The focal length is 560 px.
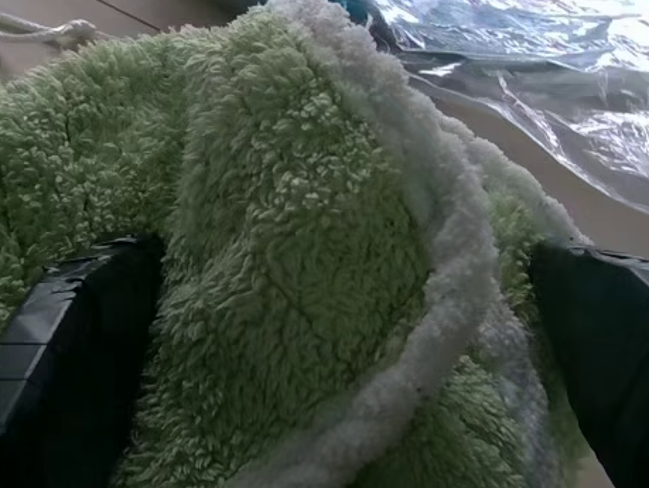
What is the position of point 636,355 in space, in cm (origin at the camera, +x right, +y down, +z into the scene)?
(3.9, 1.4, 7.3)

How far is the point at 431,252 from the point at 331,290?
1.5cm

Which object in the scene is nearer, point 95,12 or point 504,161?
point 504,161

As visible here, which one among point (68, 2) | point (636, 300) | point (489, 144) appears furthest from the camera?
point (68, 2)

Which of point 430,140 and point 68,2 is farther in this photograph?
point 68,2

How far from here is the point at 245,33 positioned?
3.76 inches

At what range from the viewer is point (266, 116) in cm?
8.6

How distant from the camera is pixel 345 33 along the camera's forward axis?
9.1 cm

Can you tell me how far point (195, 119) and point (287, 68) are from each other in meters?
0.018

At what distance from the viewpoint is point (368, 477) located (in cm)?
7.9

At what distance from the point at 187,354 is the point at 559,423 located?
0.189ft

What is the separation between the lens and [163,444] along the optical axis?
7.9 cm

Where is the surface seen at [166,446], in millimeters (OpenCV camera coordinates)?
(-22, 28, 78)

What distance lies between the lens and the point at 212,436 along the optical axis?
0.260ft

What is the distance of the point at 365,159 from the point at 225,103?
0.024m

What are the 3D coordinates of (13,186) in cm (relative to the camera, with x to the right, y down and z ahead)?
(-5.1, -0.9, 8.7)

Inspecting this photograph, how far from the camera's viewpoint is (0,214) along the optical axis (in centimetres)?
8.6

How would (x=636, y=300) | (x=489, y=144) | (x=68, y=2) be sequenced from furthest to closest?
(x=68, y=2) → (x=489, y=144) → (x=636, y=300)

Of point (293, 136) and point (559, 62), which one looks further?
point (559, 62)

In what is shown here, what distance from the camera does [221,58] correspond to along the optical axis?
0.095 meters

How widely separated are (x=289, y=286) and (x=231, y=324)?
10 mm

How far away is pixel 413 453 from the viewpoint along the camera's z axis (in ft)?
0.252

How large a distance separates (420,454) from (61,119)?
0.079 metres
